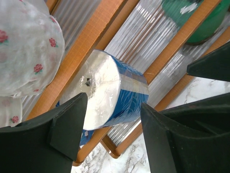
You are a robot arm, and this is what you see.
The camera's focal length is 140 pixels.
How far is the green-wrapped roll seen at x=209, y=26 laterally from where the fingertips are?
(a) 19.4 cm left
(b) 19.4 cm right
b
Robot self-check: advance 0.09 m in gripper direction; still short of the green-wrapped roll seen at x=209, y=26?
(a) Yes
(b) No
a
